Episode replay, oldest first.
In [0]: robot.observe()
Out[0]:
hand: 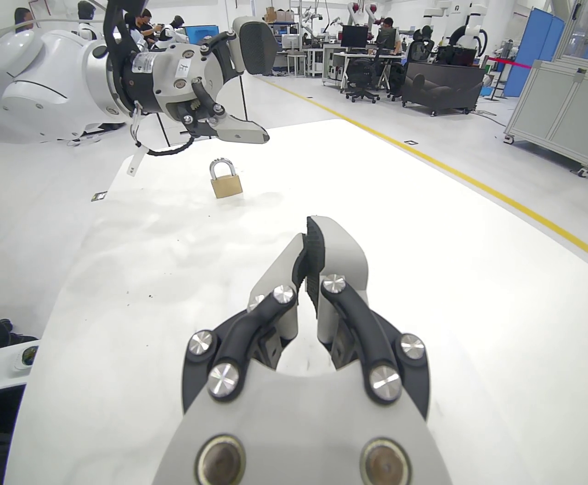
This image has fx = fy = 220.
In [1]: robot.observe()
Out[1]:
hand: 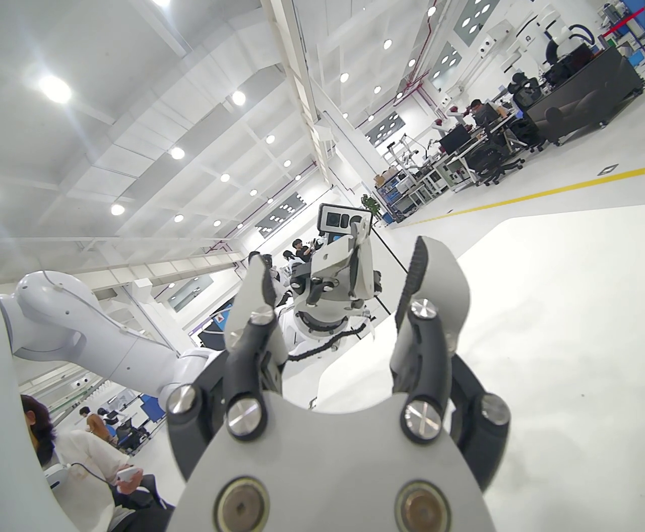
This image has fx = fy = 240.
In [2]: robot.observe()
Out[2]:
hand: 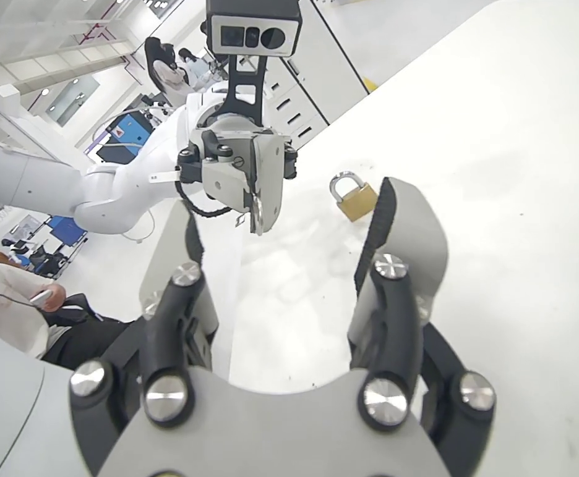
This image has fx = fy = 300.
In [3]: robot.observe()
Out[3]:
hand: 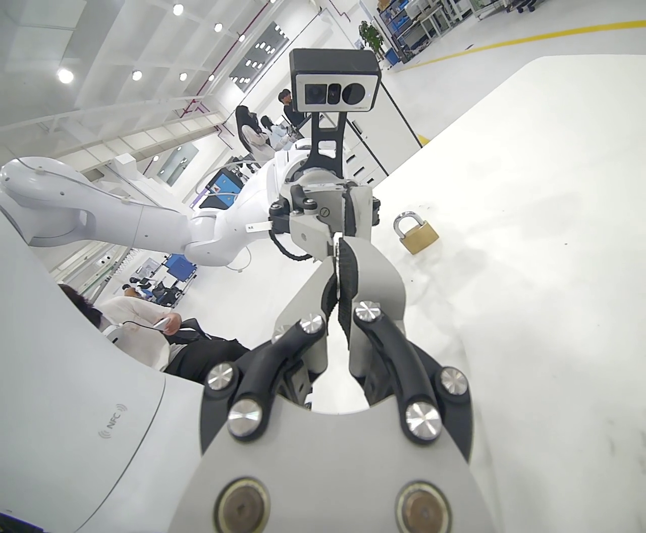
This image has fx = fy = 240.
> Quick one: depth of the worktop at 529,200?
0.264 m.
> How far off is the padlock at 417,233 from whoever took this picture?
0.331 m.
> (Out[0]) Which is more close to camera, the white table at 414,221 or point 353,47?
The white table at 414,221.
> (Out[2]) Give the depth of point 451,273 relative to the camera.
0.255 m.
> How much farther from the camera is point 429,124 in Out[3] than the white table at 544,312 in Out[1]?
2.183 m.
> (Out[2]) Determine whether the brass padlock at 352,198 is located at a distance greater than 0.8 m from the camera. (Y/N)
N.
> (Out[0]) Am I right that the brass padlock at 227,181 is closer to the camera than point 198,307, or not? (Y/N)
N.
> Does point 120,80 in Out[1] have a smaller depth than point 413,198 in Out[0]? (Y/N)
N.
